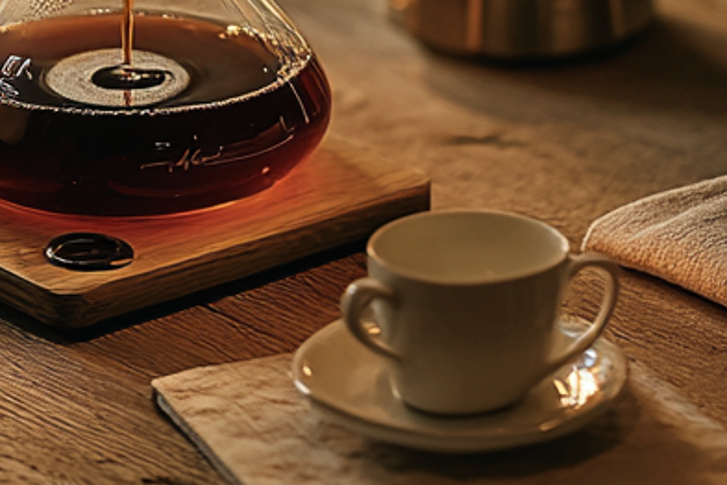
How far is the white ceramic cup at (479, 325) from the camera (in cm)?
128.9
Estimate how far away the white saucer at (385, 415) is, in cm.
130.0
